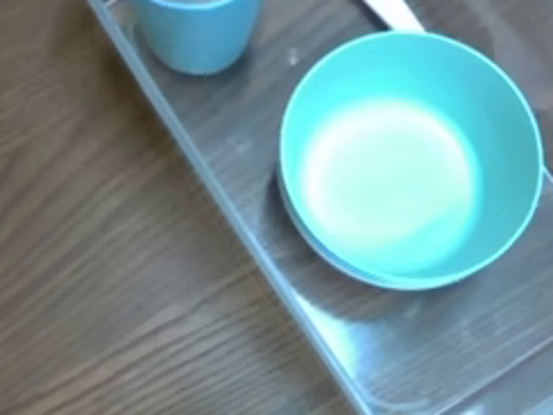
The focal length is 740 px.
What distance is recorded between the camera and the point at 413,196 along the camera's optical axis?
38.1cm

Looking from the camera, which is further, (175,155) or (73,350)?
(175,155)

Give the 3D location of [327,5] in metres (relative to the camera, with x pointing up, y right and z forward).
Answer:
(0.113, 0.028, 0.434)

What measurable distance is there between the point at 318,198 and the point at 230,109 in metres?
0.08

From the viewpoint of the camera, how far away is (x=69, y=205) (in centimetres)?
39.3

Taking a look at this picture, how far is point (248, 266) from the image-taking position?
0.39m

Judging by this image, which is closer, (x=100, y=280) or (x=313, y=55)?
(x=100, y=280)

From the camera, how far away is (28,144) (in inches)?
15.86

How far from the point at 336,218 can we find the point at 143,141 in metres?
0.12

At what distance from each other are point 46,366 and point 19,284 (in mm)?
46

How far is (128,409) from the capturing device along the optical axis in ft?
1.19

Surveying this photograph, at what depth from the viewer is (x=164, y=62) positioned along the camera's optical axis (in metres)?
0.42

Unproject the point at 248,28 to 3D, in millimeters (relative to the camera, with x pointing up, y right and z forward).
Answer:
(89, -15, 382)

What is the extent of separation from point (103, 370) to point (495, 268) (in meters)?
0.21

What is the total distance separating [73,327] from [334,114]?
6.80 inches

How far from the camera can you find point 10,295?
1.237 feet

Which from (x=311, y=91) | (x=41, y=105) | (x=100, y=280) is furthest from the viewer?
(x=41, y=105)

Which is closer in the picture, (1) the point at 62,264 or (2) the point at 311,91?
(2) the point at 311,91

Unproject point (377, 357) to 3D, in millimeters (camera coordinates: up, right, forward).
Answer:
(-77, 51, 374)

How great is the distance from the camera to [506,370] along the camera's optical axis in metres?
0.37

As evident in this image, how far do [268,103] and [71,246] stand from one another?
132mm

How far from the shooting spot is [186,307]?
37.9cm

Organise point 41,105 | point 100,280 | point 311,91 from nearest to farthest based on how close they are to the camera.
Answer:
point 311,91
point 100,280
point 41,105
